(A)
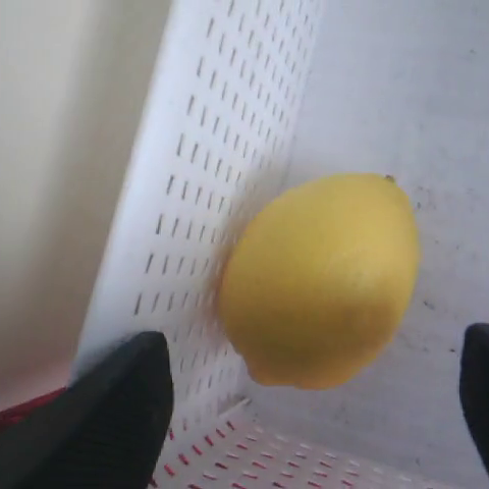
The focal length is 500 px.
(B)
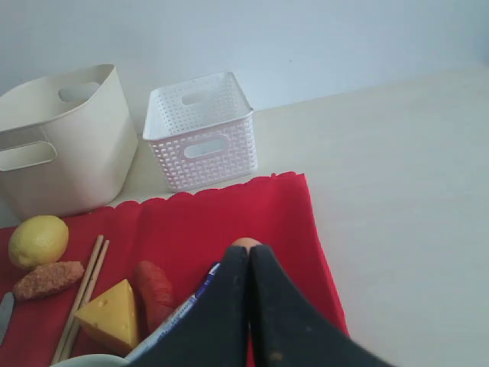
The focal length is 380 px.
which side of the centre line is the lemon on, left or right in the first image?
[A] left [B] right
[B]
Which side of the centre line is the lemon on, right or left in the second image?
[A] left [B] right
[A]
